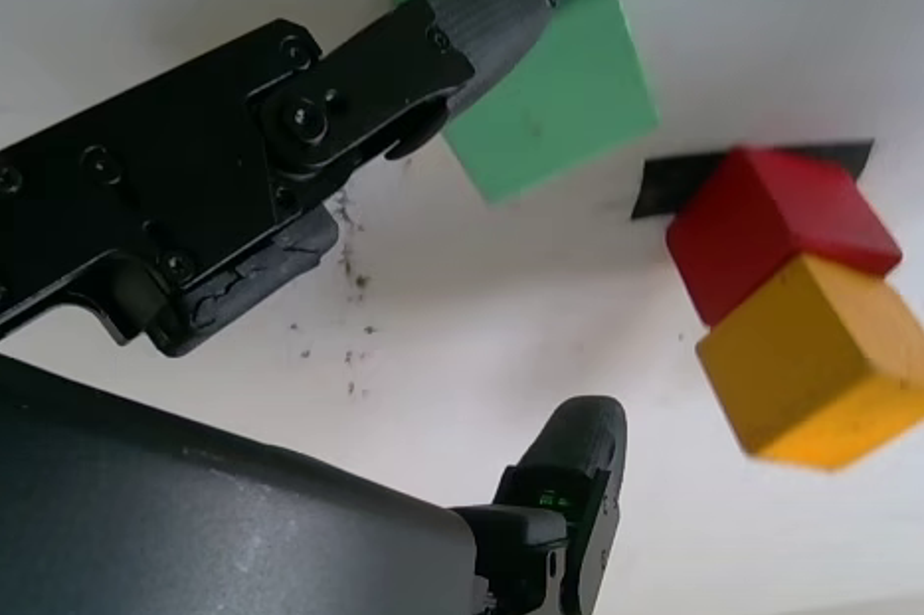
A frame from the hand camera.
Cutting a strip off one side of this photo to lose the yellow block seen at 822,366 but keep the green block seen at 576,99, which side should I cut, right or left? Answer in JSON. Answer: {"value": "right"}
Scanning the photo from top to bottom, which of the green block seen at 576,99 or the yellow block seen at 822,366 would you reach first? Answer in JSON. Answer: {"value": "the green block"}
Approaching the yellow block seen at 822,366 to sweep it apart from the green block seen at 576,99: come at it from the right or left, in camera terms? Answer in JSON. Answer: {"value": "left"}
